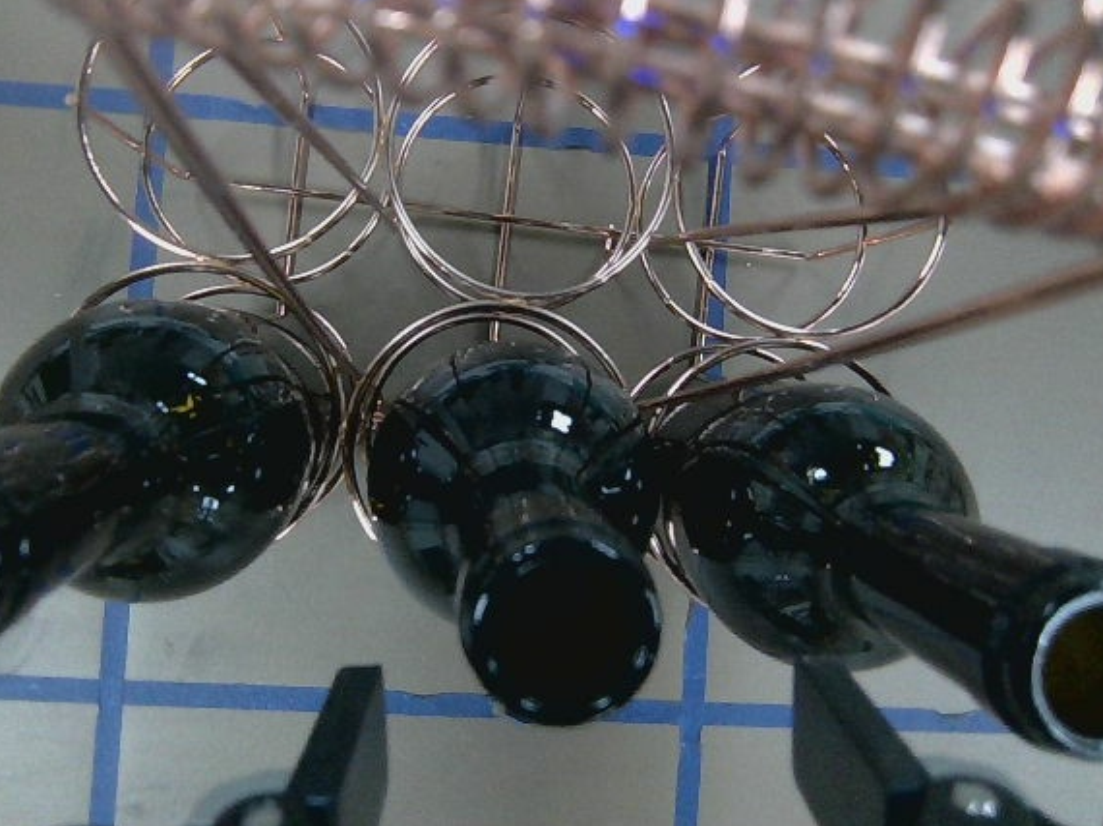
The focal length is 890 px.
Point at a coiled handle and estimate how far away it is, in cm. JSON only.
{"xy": [670, 41], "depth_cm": 6.8}
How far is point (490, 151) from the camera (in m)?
0.377
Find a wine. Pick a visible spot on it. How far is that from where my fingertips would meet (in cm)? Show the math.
Where the fingertips would meet: pixel (586, 700), depth: about 16.0 cm
Wine: pixel (544, 546), depth: about 12.0 cm
Forward = object depth - fingertip depth = 12.0 - 16.0 = -4.0 cm
Right of the fingertips: about -0.8 cm
Down from the fingertips: about -3.6 cm
Distance = sqrt(forward^2 + right^2 + down^2) = sqrt((-4.0)^2 + (-0.8)^2 + (-3.6)^2) = 5.4 cm
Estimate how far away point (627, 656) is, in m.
0.121
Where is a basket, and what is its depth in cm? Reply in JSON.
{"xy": [498, 196], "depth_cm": 37.6}
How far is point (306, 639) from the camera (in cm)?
36.5
